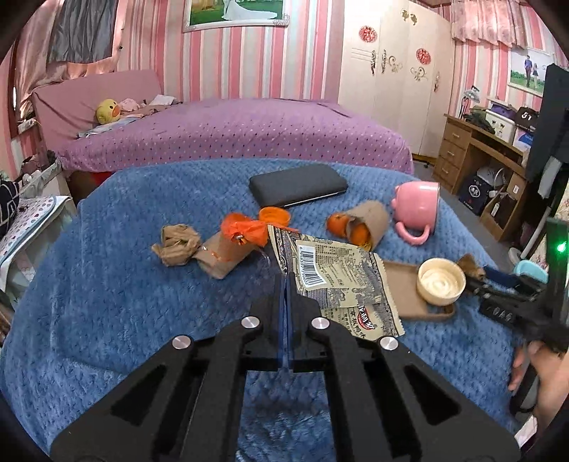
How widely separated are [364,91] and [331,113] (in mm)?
1037

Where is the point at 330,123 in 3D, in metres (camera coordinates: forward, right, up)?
(0.952, 0.220, 0.490)

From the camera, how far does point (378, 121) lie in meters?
2.108

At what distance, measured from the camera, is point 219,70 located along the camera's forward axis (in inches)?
84.82

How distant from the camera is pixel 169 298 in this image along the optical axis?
0.183 metres

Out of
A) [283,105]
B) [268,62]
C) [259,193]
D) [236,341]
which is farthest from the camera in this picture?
[268,62]

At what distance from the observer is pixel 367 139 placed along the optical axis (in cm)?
90.6

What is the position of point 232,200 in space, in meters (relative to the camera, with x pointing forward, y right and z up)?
(0.318, -0.077, 0.038)

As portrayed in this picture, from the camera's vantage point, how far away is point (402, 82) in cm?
180.7

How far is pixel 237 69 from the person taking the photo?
2.170 metres

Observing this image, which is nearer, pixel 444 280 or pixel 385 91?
pixel 444 280

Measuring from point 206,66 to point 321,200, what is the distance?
2831 mm

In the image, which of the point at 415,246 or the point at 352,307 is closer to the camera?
the point at 352,307

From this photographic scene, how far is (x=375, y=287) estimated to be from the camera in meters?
0.156

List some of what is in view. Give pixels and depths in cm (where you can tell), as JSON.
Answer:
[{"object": "wooden desk", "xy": [473, 149]}, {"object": "blue blanket", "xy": [124, 320], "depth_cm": 15.3}, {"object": "black phone case", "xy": [297, 185], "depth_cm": 33.8}, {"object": "cardboard tube", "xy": [368, 220], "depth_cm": 23.7}, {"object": "orange plastic scrap", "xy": [245, 229]}, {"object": "printed snack wrapper", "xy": [334, 277], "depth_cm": 14.8}]

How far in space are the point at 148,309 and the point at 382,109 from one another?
2.604m

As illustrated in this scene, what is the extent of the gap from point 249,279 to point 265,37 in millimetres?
2919

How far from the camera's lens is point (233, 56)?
2.054m
